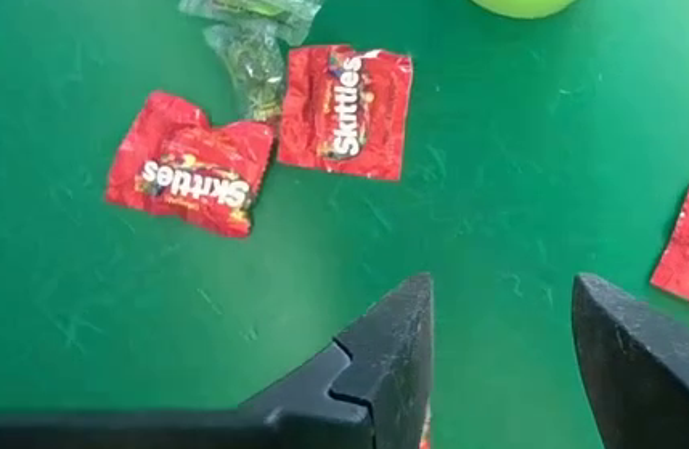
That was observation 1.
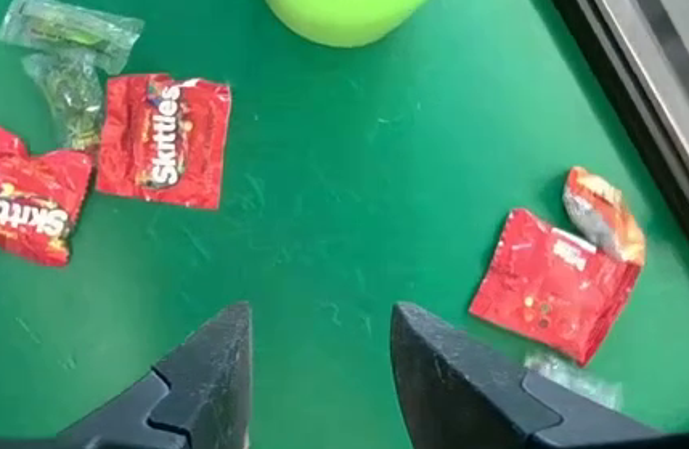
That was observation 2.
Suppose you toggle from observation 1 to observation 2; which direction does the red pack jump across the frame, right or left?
Left.
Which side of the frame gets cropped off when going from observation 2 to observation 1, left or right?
Right.
